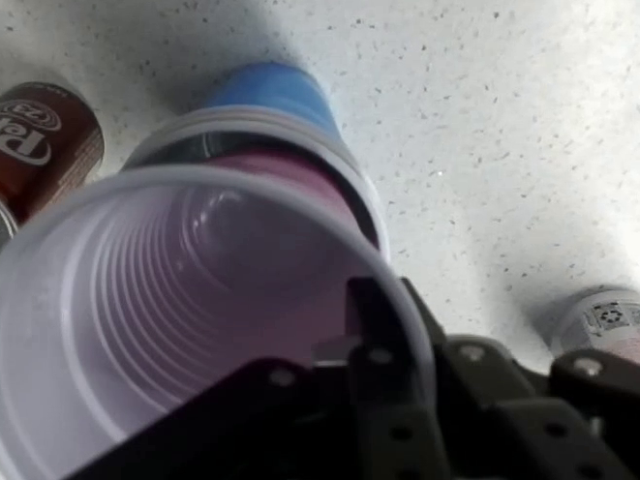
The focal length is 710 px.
(1) What is the distance between the camera and the dark red can @ (2, 152), in m? Just the number.
Solution: 0.263
(2) closest to cam between the spot at (139, 107) and the spot at (27, 204)?
Solution: spot at (27, 204)
(3) Estimate the real-world distance between the spot at (139, 107) and the dark red can @ (2, 152). Use m. Just the number.
Solution: 0.089
(4) depth from camera for the spot at (556, 127)
Use m. Just the number.
Solution: 0.339
